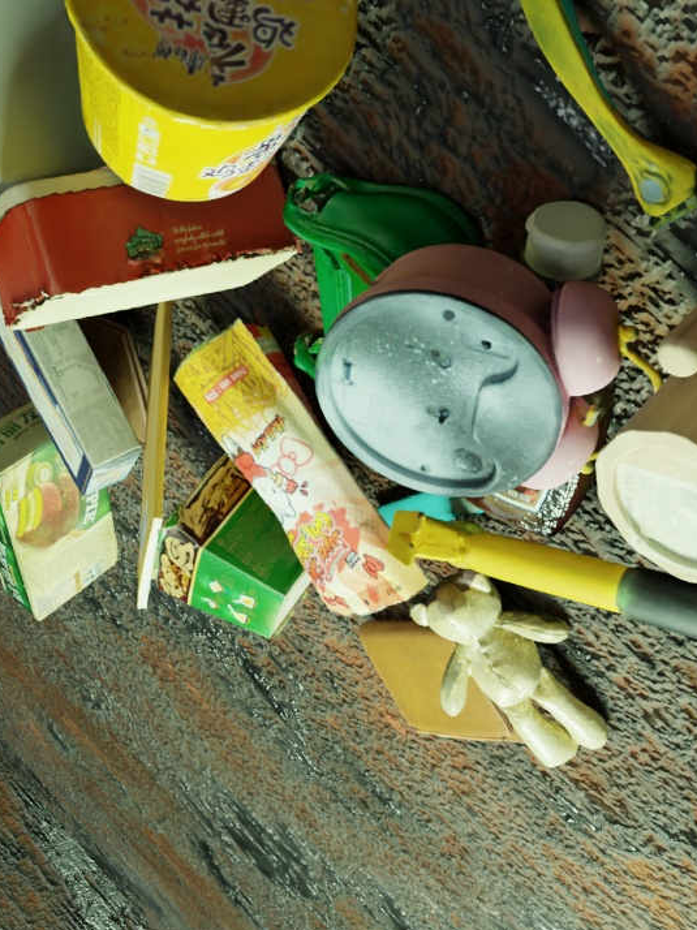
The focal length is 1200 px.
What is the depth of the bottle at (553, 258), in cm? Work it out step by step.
Edge pixels: (589, 206), (524, 529)
Actual size ≈ 17.0 cm
Size in the image = √((589 − 524)² + (529 − 206)²) = 329 px
Distance = focal length × actual size / size in the image = 1200 × 17.0 / 329 = 62.0 cm
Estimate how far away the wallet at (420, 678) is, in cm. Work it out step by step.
Edge pixels: (361, 625), (521, 741)
Actual size ≈ 14.8 cm
Size in the image = √((521 − 361)² + (741 − 625)²) = 198 px
Distance = focal length × actual size / size in the image = 1200 × 14.8 / 198 = 89.7 cm
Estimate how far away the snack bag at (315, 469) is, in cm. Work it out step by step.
Edge pixels: (201, 343), (386, 608)
Actual size ≈ 21.6 cm
Size in the image = √((386 − 201)² + (608 − 343)²) = 323 px
Distance = focal length × actual size / size in the image = 1200 × 21.6 / 323 = 80.2 cm
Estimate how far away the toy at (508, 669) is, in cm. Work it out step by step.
Edge pixels: (470, 571), (548, 768)
Actual size ≈ 14.1 cm
Size in the image = √((548 − 470)² + (768 − 571)²) = 212 px
Distance = focal length × actual size / size in the image = 1200 × 14.1 / 212 = 79.8 cm
